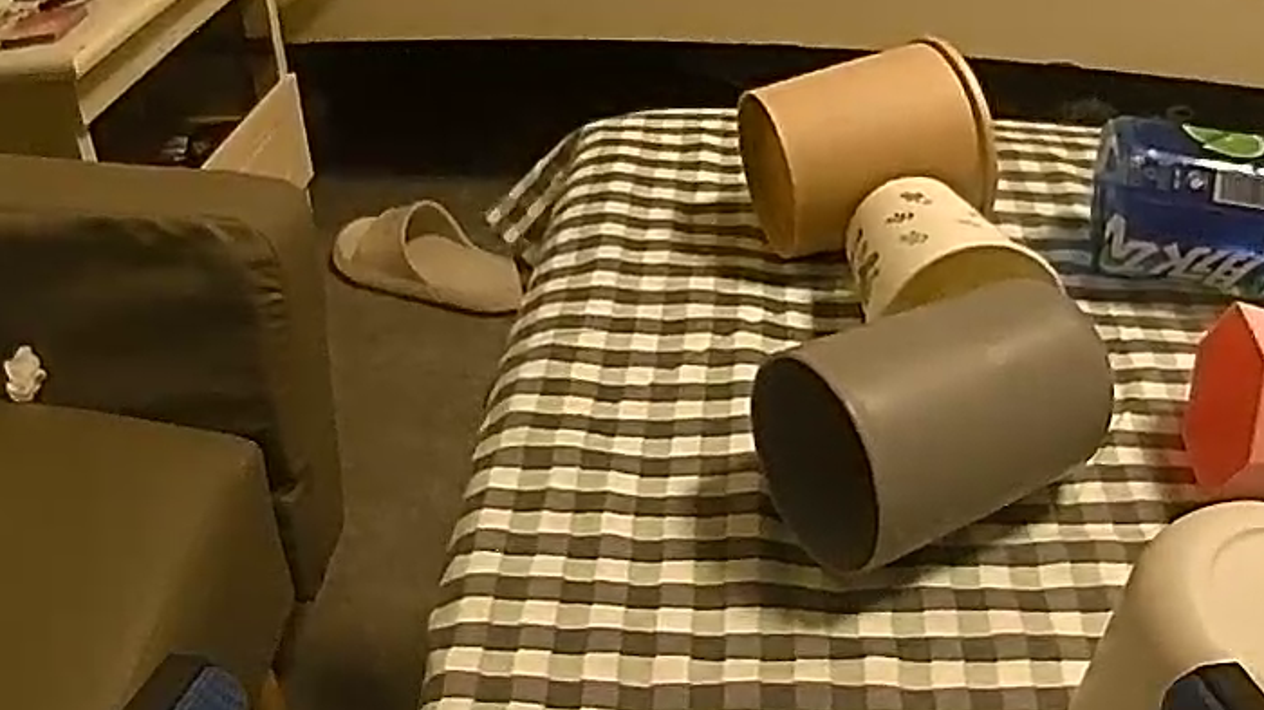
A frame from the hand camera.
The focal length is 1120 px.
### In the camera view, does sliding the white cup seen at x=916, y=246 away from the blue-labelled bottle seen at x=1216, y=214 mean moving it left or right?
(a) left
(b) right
a

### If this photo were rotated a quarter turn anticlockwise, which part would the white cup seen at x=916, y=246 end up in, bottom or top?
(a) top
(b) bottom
a

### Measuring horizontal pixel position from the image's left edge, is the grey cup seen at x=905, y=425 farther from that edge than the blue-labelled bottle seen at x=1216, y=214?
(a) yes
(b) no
b

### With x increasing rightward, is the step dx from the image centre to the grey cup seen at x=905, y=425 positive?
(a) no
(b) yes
b

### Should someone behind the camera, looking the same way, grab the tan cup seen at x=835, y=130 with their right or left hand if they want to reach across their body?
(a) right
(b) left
b

